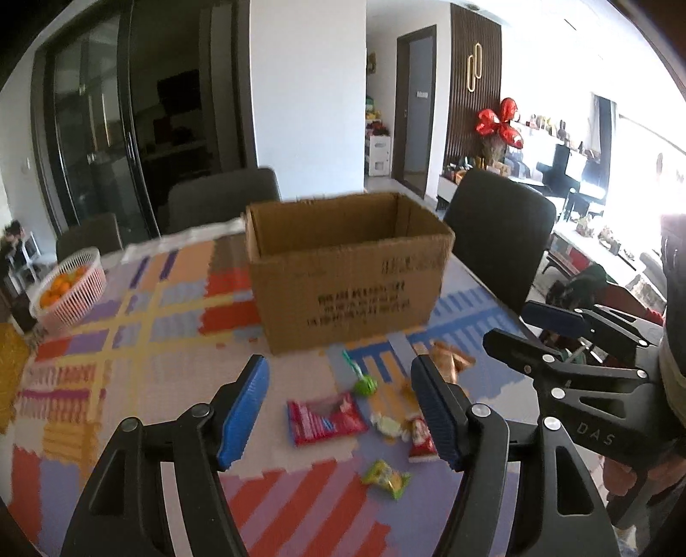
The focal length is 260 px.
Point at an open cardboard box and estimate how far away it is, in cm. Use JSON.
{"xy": [350, 274], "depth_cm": 27.3}
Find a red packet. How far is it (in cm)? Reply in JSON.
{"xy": [326, 418], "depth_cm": 25.4}
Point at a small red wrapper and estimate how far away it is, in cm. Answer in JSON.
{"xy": [422, 446], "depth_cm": 22.1}
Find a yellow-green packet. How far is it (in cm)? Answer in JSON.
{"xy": [386, 478], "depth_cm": 20.2}
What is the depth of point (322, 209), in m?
0.367
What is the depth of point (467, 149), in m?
2.167
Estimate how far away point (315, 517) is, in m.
0.181
